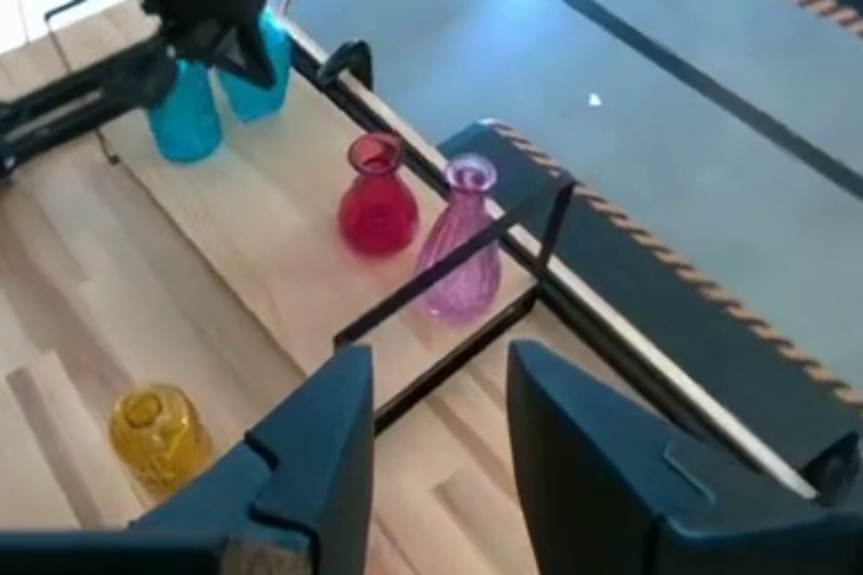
> How broad is the red vase at (375, 208) in millimeters?
51 mm
> What distance separates the red vase at (375, 208) from the camera in millimeters?
590 mm
> Measure the red vase at (375, 208) to the yellow vase at (158, 432), straight line. (in millimeters)
232 mm
> I'm trying to tell which is farther from the camera, the yellow vase at (158, 432) or the pink vase at (457, 300).
The pink vase
